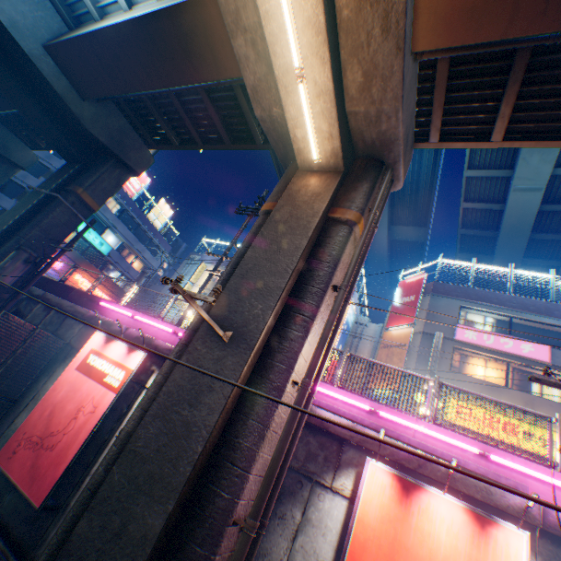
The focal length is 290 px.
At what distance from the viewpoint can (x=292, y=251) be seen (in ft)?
24.5

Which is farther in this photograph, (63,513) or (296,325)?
(63,513)

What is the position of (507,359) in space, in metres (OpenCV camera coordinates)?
(12.87, 4.50, 16.92)

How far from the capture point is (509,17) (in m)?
5.96

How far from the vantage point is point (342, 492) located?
6.56 metres

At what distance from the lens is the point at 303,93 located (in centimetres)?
735

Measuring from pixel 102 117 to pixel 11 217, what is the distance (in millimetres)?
6320

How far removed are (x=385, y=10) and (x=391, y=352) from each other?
59.8ft

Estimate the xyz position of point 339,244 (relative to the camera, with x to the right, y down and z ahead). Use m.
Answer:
(1.55, -0.95, 7.77)

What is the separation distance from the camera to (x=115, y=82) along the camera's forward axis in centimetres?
1169

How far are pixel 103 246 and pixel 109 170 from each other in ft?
72.7

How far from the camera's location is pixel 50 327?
1235cm

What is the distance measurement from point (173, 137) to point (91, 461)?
14.2 meters

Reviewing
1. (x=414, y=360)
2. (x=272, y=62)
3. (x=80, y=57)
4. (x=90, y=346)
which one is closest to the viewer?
(x=272, y=62)

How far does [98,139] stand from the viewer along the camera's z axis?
46.7 feet

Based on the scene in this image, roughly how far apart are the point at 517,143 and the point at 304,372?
9402 millimetres

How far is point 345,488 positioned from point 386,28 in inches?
394

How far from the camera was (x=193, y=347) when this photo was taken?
258 inches

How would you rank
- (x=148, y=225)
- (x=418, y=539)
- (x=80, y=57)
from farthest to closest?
(x=148, y=225) > (x=80, y=57) > (x=418, y=539)

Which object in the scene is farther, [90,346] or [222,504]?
[90,346]

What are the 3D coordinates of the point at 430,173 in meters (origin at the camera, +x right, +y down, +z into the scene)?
(14.57, -10.39, 28.60)

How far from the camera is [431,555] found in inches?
205

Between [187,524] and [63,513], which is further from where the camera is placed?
[63,513]
